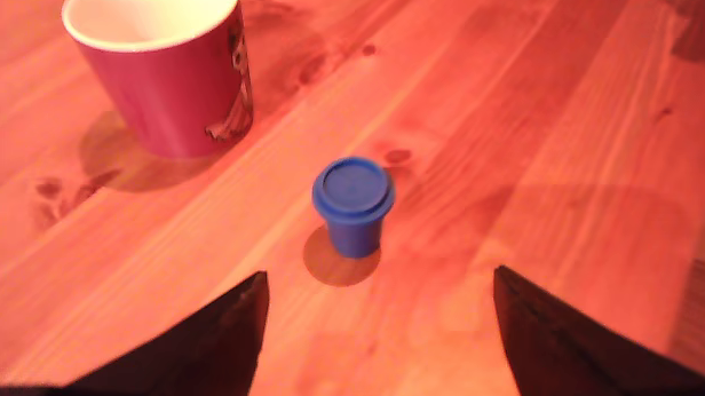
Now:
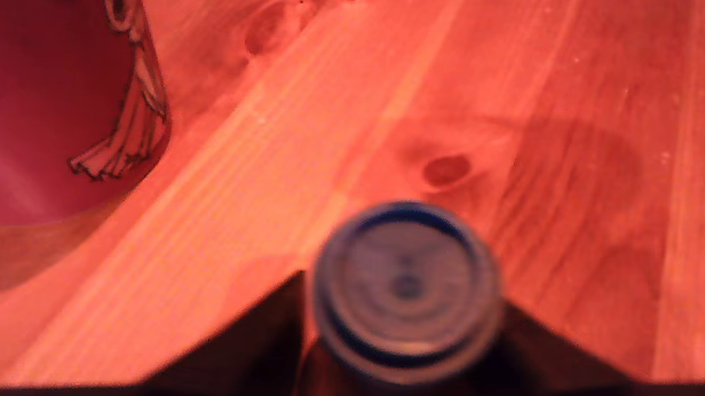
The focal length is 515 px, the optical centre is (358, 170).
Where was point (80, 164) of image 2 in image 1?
[209, 130]
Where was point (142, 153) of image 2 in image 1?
[237, 131]
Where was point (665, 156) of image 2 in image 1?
[525, 161]
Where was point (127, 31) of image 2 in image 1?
[239, 69]
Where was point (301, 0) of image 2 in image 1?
[336, 53]
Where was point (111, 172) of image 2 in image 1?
[222, 137]
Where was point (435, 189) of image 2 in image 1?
[388, 165]
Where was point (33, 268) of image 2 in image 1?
[180, 180]
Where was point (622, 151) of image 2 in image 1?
[501, 156]
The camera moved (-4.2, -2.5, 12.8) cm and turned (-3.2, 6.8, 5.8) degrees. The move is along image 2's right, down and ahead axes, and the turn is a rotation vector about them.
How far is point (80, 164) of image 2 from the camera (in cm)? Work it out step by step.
Match in image 1: (209, 130)
Lens distortion: small
With the camera's turn undone = (209, 130) rotated by (3.2, -6.8, -5.8) degrees = (134, 118)
Shift in x = 134 − 80 = 54 px
Pixels from centre = 134 − 358 = -224 px
Depth = (focal length × move right − pixels from centre × move ahead) / shift = (515 × (-4.2) − (-224) × 12.8) / 54 = (-2163 − (-2867.2)) / 54 = 704.2 / 54 = 13.0 cm
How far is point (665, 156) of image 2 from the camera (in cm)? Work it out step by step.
Match in image 1: (525, 161)
Lens distortion: small
With the camera's turn undone = (525, 161) rotated by (3.2, -6.8, -5.8) degrees = (457, 120)
Shift in x = 457 − 665 = -208 px
Pixels from centre = 457 − 358 = 99 px
Depth = (focal length × move right − pixels from centre × move ahead) / shift = (515 × (-4.2) − 99 × 12.8) / (-208) = (-2163 − 1267.2) / (-208) = -3430.2 / (-208) = 16.5 cm
